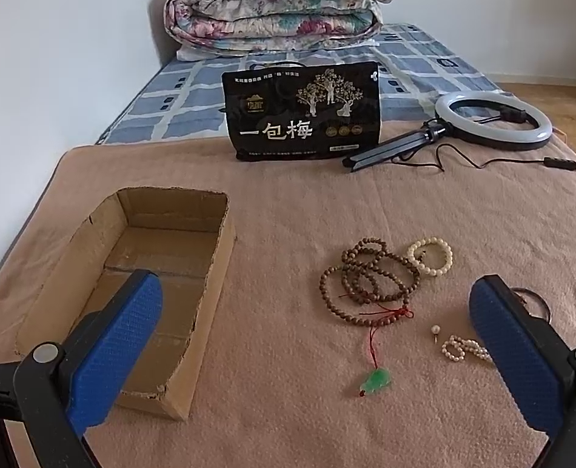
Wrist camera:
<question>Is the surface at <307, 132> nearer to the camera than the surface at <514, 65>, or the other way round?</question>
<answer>The surface at <307, 132>.</answer>
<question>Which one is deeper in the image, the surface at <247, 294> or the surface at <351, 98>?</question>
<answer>The surface at <351, 98>.</answer>
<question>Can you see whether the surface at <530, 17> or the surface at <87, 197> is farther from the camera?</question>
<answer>The surface at <530, 17>.</answer>
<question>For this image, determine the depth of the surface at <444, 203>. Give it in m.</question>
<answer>~0.484 meters.</answer>
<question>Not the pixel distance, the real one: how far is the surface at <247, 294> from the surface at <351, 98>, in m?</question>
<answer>~0.328 meters.</answer>
